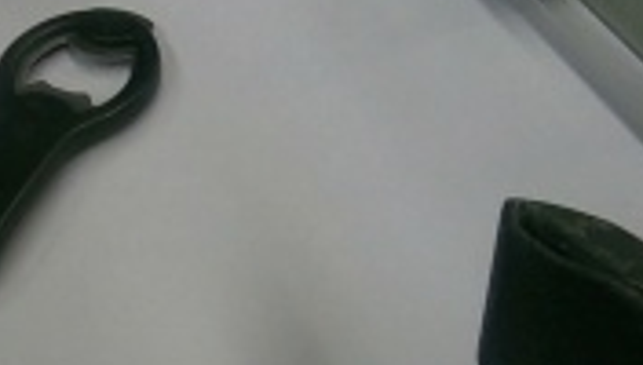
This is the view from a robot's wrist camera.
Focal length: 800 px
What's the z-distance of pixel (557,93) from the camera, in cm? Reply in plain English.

20.5 cm, roughly.

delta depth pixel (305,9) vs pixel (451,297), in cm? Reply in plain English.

Pixel (305,9) is farther by 5.3 cm.

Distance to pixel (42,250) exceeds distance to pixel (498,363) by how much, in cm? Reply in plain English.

Around 8.4 cm, I think.

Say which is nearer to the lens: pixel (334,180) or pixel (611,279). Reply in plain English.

Closer: pixel (611,279)

